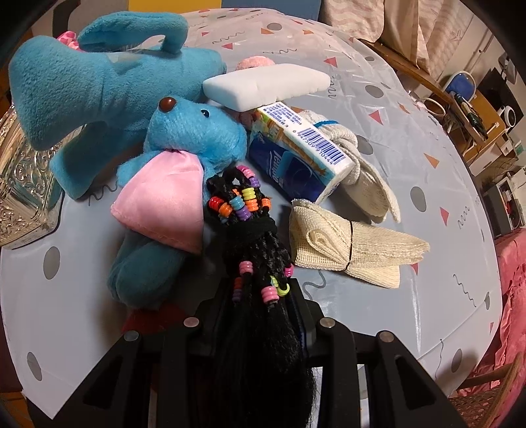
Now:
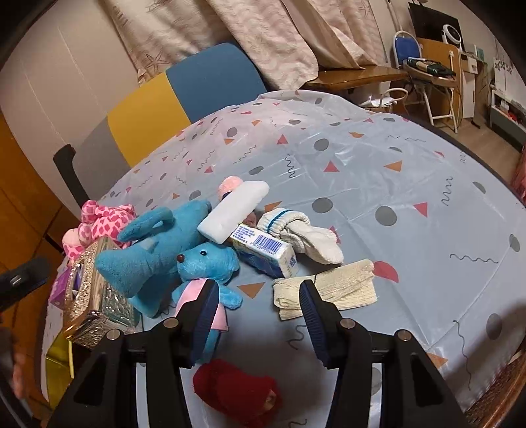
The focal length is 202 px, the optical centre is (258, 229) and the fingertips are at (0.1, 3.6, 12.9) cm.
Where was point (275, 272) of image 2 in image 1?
[304, 191]
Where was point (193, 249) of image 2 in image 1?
[191, 102]
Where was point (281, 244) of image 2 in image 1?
[343, 156]
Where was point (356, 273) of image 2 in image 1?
[409, 244]
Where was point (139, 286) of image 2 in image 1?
[67, 133]
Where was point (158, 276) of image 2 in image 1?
[109, 130]
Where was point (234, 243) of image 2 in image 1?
[259, 121]
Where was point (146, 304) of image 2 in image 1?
[72, 176]
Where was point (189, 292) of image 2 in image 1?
[152, 170]
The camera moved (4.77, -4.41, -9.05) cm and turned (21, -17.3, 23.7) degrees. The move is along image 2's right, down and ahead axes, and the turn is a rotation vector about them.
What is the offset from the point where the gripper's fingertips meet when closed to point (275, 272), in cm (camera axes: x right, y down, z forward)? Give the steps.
Same point in image 1: (304, 191)
Lens distortion: small
With the camera's turn undone = (304, 191) rotated by (-21, 17.3, -23.7) degrees = (366, 234)
Parallax in x = 366 - 275 = 91 px
Pixels from centre = 366 - 258 = 108 px
Depth = (focal length * move right - pixels from centre * move ahead) / parallax = (202 * 4.77 - 108 * (-9.05)) / 91 = (963.54 - (-977.4)) / 91 = 1940.94 / 91 = 21.3 cm
Right of the camera = (x - centre x) * depth / focal length = (275 - 258) * 21.3 / 202 = 1.8 cm
Down from the camera = (y - centre y) * depth / focal length = (272 - 229) * 21.3 / 202 = 4.5 cm
From the fingertips = (right, down, depth) - fingertips = (1.8, 4.5, 21.3) - (0.1, 3.6, 12.9) = (1.7, 0.9, 8.4) cm
Would closing now pinch that exact spot? no
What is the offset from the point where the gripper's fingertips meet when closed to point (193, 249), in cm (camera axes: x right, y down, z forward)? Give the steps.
Same point in image 1: (191, 102)
Lens distortion: too large to triangulate
Estimated depth ≈ 22.3 cm
Right of the camera ≈ -7.4 cm
Down from the camera ≈ 2.3 cm
From the fingertips = (right, down, depth) - fingertips = (-7.4, 2.3, 22.3) - (0.1, 3.6, 12.9) = (-7.5, -1.3, 9.4) cm
Would closing now pinch that exact spot? no
